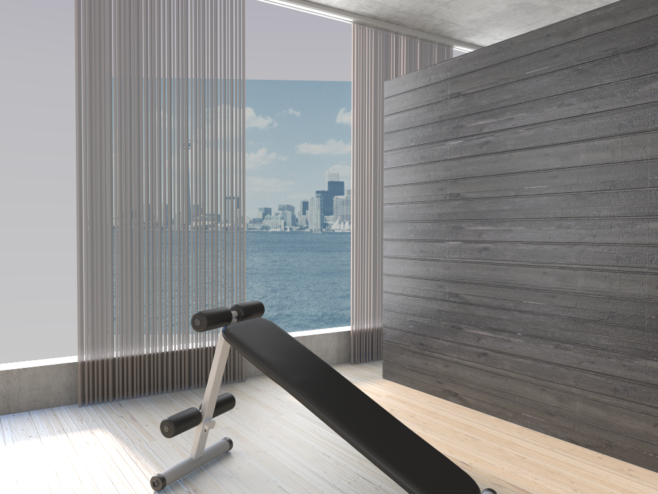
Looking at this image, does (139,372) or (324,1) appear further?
(324,1)

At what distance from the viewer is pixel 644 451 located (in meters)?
2.58

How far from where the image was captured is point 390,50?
470cm

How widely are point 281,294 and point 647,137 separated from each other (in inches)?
1227

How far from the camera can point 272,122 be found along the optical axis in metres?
33.0

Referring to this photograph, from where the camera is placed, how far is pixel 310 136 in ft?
109

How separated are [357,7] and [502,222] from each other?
2.15 meters

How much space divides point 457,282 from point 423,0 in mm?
2141

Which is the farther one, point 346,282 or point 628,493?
point 346,282

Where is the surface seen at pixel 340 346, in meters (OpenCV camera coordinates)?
(0.10, 0.80, 4.60)

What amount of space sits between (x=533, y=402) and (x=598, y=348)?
1.67 feet

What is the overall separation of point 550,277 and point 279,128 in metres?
31.1

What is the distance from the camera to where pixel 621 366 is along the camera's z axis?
2.66 meters

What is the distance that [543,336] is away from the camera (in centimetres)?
301

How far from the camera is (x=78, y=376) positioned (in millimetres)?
3443

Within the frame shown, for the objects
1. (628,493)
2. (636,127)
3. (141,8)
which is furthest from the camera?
(141,8)

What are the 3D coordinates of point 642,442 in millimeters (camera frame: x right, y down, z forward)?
(1423, 887, 2583)

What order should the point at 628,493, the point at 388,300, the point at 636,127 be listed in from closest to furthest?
the point at 628,493 → the point at 636,127 → the point at 388,300

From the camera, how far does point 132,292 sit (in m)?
3.65

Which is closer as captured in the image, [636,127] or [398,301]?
[636,127]

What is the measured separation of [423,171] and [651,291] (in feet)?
5.32

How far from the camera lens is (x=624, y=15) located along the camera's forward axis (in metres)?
2.63

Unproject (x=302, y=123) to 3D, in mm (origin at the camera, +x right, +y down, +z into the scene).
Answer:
(-1548, -7178, 33069)
